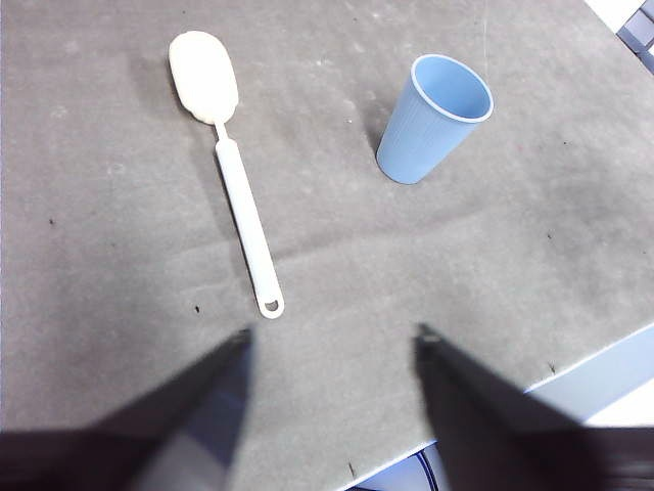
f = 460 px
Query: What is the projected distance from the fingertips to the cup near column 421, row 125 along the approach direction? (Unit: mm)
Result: 306 mm
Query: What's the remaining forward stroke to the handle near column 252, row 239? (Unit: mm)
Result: 234 mm
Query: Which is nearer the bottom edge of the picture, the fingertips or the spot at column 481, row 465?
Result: the spot at column 481, row 465
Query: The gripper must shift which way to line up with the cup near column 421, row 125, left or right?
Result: right
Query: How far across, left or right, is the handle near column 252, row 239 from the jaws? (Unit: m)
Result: left by 0.07 m
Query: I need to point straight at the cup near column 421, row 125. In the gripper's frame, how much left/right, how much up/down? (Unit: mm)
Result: right by 77 mm and up by 28 mm
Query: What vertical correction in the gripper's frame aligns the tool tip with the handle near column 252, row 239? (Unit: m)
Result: down by 0.05 m
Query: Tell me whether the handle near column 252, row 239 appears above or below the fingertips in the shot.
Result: above
